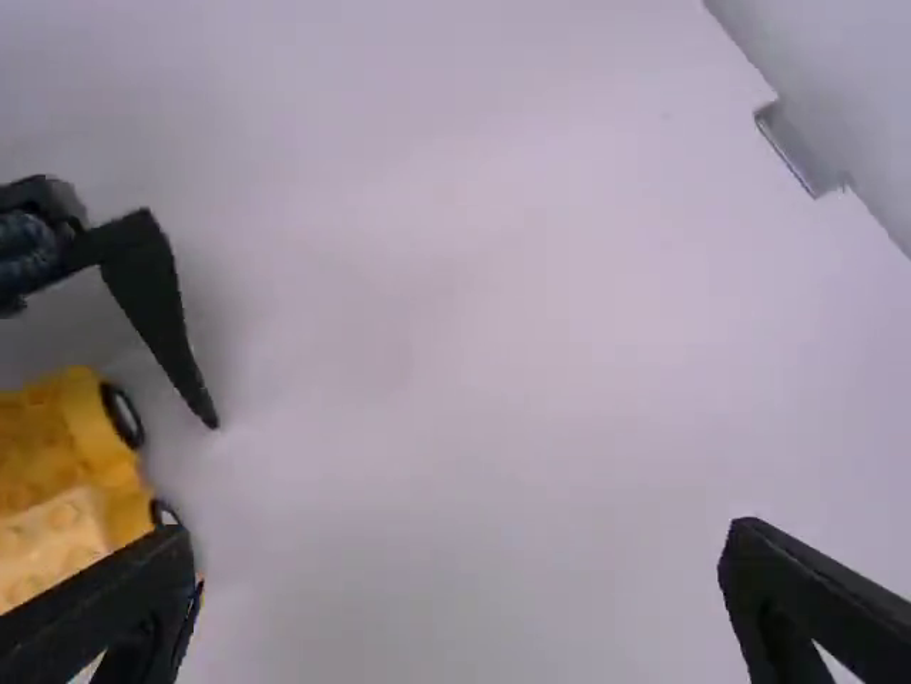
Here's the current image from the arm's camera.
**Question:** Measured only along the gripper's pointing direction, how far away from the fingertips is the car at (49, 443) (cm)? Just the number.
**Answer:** 8.9

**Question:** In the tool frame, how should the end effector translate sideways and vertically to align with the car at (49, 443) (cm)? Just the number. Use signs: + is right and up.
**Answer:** [-14.4, -4.2]

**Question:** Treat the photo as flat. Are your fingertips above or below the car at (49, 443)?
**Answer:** below

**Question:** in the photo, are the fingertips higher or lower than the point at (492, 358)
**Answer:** lower

